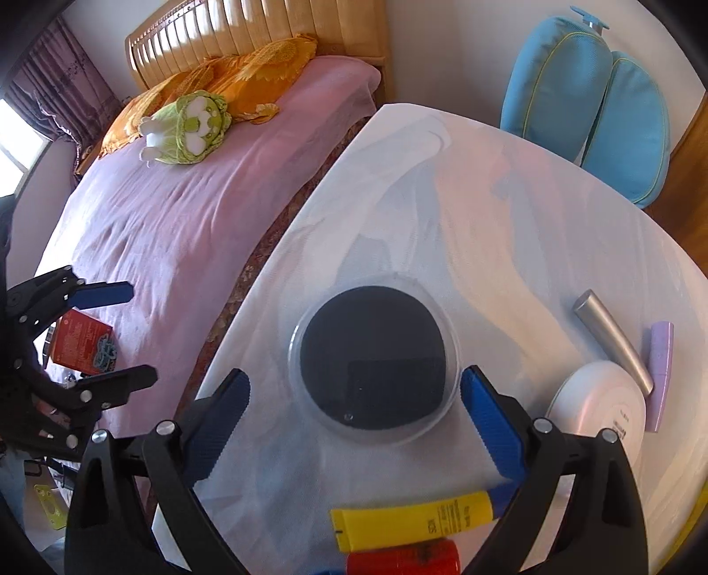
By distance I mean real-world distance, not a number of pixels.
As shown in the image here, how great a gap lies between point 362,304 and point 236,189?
1.588 ft

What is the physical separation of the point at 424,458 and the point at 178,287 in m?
0.495

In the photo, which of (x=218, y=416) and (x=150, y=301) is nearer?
(x=218, y=416)

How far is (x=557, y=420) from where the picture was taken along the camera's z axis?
3.52 inches

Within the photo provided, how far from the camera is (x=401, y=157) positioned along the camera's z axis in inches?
6.73

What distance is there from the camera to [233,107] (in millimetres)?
542

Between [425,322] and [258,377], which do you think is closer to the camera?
[425,322]

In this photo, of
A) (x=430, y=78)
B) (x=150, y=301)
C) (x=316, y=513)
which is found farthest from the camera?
(x=430, y=78)

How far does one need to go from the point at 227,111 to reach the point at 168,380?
0.682 meters

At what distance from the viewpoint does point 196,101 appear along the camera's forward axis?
45.7 cm

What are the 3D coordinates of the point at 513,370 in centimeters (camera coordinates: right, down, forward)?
(8.0, 3.9, 11.8)

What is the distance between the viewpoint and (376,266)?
0.481 ft

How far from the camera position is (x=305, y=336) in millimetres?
118

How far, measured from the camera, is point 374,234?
0.503ft

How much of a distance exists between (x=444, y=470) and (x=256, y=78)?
0.869m

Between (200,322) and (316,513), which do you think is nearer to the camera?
(316,513)

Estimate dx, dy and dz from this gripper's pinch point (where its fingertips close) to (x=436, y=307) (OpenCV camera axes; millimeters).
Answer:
(39, -30, 5)

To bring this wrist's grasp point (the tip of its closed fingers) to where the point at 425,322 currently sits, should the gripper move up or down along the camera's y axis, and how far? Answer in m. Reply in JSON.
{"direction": "up", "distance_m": 0.024}

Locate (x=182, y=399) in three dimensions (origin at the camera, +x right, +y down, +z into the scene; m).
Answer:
(-0.376, 0.226, 0.464)

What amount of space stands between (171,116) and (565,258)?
80.9cm

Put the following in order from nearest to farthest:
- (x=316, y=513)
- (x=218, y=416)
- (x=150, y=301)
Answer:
(x=218, y=416), (x=316, y=513), (x=150, y=301)

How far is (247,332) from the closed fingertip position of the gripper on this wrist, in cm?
6.8

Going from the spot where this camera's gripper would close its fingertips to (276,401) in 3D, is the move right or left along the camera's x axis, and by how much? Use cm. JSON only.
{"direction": "left", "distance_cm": 4.4}

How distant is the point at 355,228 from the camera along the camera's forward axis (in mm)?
156

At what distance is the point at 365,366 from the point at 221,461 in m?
0.107

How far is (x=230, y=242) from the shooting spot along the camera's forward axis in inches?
19.26

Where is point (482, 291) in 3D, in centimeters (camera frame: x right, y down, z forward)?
(6.7, -0.2, 13.4)
